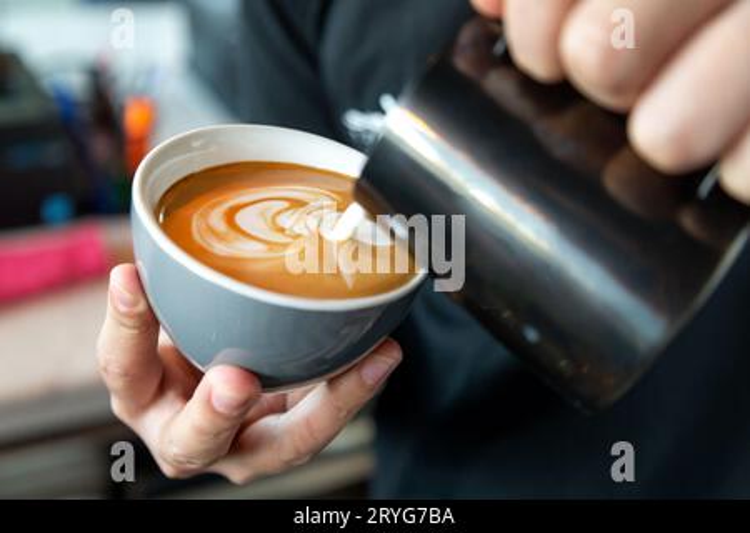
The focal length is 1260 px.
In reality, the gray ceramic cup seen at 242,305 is 3.7 inches wide.
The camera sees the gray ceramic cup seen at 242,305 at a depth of 15.8 inches.
